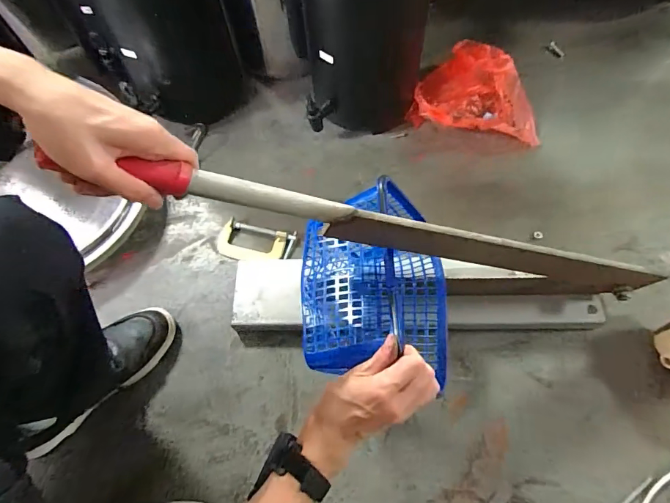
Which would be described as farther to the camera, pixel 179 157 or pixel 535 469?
pixel 535 469

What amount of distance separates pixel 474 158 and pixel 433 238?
1.465 ft

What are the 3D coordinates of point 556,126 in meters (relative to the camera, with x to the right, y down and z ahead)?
(0.469, -0.264, 0.869)

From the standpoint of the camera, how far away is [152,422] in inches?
25.12

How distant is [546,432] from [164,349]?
0.61 metres

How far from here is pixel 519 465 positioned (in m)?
0.59

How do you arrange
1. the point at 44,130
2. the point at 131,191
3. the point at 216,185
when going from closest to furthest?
the point at 44,130, the point at 131,191, the point at 216,185

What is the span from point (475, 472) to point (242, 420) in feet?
1.16

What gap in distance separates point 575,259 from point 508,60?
50.2 cm

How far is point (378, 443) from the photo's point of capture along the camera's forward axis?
24.21 inches

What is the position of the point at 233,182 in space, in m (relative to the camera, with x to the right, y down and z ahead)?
(-0.097, -0.065, 0.392)

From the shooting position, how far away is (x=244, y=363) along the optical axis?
26.80 inches

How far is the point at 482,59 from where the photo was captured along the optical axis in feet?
2.80

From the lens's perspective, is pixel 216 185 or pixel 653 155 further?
pixel 653 155

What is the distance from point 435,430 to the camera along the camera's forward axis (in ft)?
2.04

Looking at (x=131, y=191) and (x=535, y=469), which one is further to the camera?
(x=535, y=469)

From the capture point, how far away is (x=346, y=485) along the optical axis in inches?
23.48

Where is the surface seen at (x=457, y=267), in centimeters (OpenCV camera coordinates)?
(20.2, 2.7, 67.9)

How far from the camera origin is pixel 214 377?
67.0 cm

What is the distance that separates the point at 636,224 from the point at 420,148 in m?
0.42

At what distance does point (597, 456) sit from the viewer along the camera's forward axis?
589 millimetres

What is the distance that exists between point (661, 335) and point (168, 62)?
1.06m

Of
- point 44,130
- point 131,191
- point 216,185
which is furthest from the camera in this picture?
point 216,185
